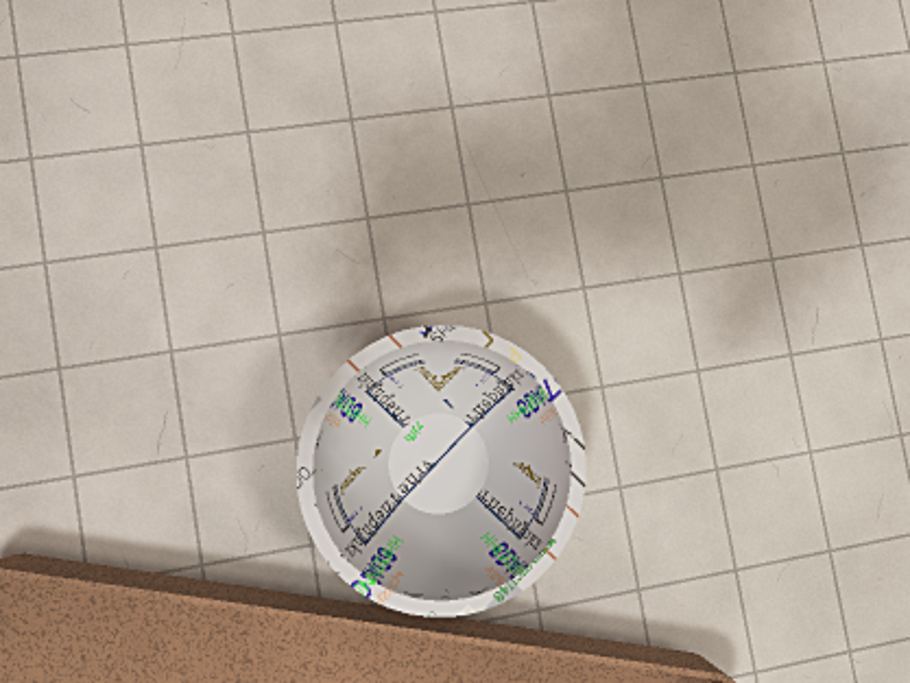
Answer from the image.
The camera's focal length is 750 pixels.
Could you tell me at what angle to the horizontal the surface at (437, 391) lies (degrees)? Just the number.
54
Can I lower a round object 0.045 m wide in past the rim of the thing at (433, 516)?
Yes
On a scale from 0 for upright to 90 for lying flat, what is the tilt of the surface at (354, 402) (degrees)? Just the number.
23
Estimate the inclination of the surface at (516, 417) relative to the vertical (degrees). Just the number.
32
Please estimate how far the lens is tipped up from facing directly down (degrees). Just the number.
8
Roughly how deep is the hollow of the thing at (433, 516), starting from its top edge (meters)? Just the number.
0.039
